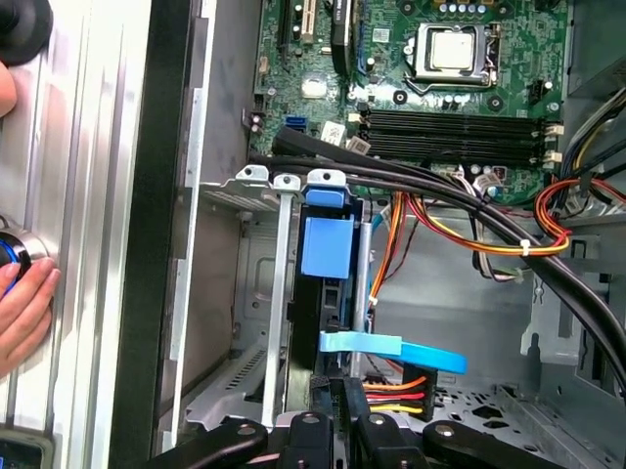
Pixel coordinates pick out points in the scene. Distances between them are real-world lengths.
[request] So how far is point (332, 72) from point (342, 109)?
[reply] About 3.3 cm, straight-line.
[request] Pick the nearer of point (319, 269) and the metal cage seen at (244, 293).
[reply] It looks like point (319, 269) is nearer.
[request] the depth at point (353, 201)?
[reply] 18.3 cm from the camera.
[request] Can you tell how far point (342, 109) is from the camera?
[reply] Depth: 31.6 cm.
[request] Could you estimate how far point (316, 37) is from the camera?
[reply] Roughly 32.0 cm.
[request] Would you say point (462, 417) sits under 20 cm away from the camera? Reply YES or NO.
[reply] NO
